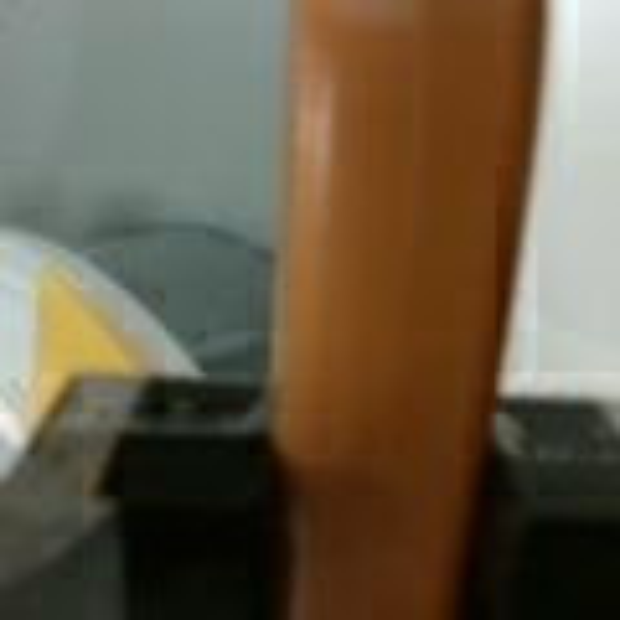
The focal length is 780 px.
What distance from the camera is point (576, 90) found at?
213 millimetres

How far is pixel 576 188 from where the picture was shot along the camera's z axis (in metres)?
0.217

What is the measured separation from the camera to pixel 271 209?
288mm

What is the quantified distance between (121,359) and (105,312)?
0.018 meters

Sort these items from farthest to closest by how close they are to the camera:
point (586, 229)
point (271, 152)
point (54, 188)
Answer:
point (54, 188) → point (271, 152) → point (586, 229)

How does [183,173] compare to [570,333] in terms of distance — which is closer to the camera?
[570,333]

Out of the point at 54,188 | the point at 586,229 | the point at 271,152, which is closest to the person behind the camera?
the point at 586,229

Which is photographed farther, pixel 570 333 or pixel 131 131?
pixel 131 131

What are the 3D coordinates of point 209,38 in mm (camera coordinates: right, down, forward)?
(-46, -109, 292)

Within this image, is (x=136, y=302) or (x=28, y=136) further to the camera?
(x=28, y=136)

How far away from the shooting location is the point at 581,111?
0.213 metres

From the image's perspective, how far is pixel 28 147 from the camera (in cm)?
35.8

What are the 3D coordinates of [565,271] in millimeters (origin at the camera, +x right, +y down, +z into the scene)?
(65, -18, 223)

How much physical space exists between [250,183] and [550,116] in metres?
0.117

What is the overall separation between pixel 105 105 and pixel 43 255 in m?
0.116

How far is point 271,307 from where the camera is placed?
0.279 metres

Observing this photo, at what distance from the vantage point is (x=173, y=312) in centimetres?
26.5

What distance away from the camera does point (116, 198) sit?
0.333 meters

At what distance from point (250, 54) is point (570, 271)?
0.140 meters

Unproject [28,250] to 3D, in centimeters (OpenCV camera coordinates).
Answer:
(-9.2, -2.5, 23.8)

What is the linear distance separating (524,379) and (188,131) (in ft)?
0.535

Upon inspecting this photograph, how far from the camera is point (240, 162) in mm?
292

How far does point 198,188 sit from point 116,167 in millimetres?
47
